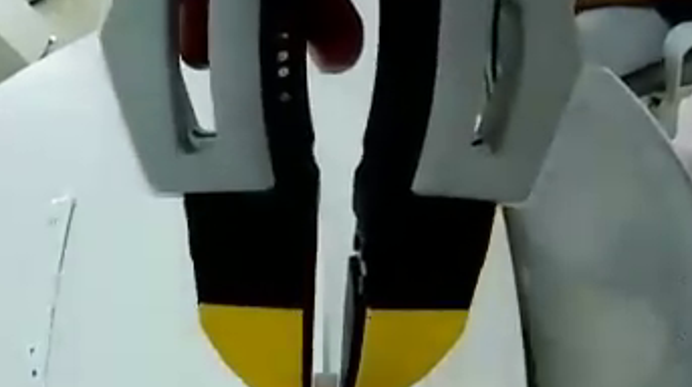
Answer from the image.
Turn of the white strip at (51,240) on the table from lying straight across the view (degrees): 84
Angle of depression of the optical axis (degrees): 60
